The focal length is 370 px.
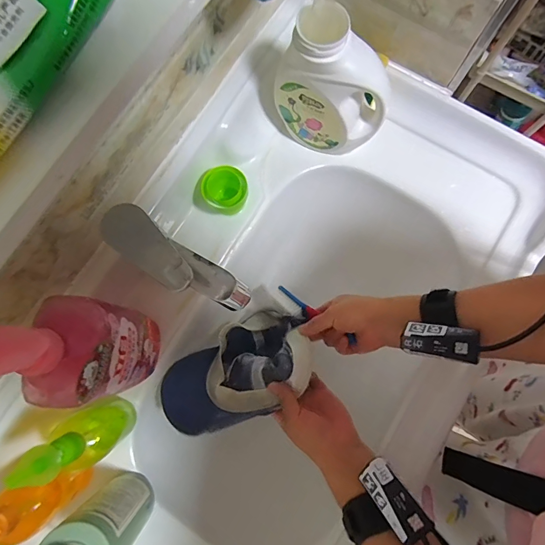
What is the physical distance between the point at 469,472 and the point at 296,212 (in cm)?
43.3

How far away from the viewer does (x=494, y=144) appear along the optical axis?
52.7 centimetres

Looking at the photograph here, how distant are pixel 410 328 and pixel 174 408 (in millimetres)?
372

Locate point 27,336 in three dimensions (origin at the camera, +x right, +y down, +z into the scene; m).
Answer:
(-0.161, 0.042, 0.245)

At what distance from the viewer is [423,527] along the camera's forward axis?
1.089 ft

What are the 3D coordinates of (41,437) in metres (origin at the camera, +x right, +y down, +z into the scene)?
(-0.281, 0.200, 0.455)

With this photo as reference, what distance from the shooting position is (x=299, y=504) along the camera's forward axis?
0.53 metres

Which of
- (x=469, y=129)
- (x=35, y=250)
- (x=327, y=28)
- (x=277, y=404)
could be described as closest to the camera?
(x=35, y=250)

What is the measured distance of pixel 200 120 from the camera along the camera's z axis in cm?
48.1

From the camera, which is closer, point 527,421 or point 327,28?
point 327,28

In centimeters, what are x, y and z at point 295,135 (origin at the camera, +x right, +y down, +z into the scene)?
(3.3, -19.8, 54.1)

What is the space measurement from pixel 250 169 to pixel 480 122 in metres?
0.33

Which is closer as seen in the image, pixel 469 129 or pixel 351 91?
pixel 351 91

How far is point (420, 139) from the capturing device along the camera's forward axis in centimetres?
55.5

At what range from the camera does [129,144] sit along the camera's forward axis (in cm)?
39.6

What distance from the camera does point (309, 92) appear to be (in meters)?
0.44

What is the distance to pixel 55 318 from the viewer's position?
1.074 feet

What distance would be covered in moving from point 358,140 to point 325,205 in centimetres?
12.8

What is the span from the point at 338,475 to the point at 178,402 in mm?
275

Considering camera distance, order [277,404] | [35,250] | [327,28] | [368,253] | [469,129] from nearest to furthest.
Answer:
[35,250]
[327,28]
[277,404]
[469,129]
[368,253]

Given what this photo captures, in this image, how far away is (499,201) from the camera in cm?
54.0

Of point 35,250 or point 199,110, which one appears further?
point 199,110

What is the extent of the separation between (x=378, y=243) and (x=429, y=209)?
10.0 cm
